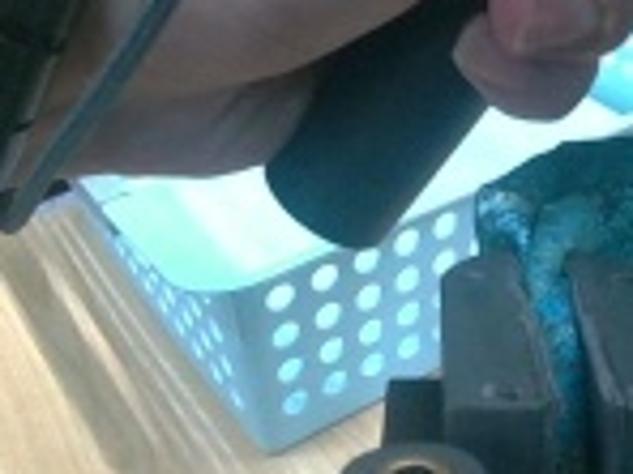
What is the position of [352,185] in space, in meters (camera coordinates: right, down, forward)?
(0.006, -0.008, 0.155)

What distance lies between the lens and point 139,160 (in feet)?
0.49

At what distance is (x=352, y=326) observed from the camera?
0.993ft

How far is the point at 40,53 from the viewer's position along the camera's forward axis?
12.0 cm

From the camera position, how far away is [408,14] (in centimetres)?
13.6

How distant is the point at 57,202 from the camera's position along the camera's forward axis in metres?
0.46

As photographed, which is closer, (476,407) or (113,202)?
(476,407)

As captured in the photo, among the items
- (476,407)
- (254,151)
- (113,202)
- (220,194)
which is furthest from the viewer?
(220,194)

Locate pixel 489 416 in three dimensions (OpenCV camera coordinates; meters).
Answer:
(0.014, 0.015, 0.074)

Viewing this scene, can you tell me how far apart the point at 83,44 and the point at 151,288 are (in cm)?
24.5

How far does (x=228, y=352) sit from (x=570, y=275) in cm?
20.7

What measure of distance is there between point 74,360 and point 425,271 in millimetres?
147

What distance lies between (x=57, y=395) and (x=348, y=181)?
0.24m

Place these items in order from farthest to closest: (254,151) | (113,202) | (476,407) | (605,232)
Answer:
1. (113,202)
2. (254,151)
3. (605,232)
4. (476,407)

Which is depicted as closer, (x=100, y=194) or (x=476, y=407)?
(x=476, y=407)

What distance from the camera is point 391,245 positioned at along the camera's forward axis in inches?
11.50

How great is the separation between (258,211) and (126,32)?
0.997ft

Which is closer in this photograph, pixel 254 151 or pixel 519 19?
pixel 519 19

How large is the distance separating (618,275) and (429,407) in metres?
0.03

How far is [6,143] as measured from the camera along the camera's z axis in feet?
0.41

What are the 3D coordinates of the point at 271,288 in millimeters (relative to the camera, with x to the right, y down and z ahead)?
(-12, 15, 274)

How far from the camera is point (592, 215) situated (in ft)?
0.38

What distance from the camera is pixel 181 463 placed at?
324 millimetres
